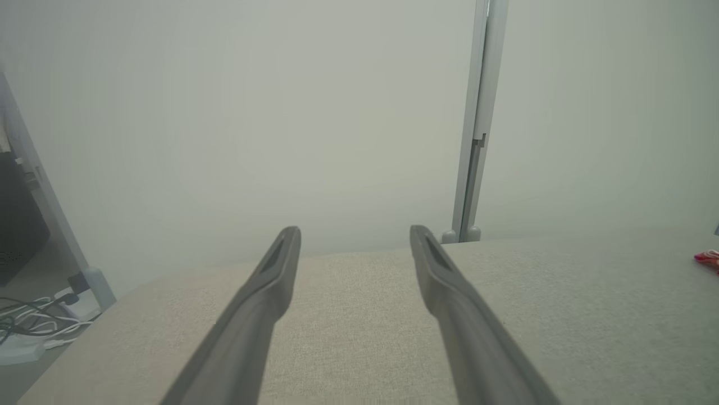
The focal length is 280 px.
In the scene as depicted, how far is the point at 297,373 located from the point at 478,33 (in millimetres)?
712

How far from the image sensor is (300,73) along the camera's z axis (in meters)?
0.58

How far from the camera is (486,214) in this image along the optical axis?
0.78 metres

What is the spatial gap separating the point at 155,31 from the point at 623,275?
88.4 centimetres

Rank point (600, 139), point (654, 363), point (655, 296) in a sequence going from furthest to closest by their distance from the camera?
point (600, 139) → point (655, 296) → point (654, 363)

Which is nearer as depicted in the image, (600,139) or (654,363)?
(654,363)

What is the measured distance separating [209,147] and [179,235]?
0.24 metres

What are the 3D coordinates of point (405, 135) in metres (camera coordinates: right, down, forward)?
(0.109, -0.187, 0.657)

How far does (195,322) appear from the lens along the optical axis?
0.33 metres

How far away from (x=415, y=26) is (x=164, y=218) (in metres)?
0.72

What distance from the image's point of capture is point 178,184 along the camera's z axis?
63.0 centimetres

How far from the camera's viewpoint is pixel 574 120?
2.272 ft

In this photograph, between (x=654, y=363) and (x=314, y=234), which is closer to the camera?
(x=654, y=363)

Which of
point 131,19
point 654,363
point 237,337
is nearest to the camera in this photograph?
point 237,337

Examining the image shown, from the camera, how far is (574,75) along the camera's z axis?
64.7 centimetres

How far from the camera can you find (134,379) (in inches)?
10.17

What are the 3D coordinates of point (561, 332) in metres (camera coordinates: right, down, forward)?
(0.210, 0.123, 0.280)

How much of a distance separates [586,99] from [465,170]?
0.35 metres

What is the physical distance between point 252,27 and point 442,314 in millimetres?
646

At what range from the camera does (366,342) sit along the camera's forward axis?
0.28m

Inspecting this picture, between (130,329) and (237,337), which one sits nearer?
(237,337)

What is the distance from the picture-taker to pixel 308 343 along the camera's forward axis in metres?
0.28

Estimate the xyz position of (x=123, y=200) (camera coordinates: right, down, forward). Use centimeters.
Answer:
(-55.3, -3.1, 62.5)
